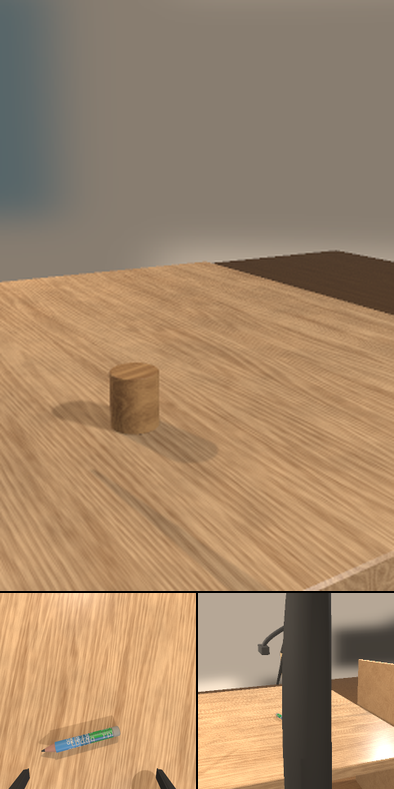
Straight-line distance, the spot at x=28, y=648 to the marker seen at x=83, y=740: 0.14 metres.
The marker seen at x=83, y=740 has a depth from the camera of 0.22 metres.
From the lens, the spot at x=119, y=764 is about 0.24 metres away.
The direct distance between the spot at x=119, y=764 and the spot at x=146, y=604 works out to 0.23 metres.
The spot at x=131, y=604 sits 0.26 metres from the camera.
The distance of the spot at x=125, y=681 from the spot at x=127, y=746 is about 0.09 metres.
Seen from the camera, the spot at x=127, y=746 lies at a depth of 0.25 metres.
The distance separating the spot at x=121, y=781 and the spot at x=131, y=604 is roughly 0.25 metres.
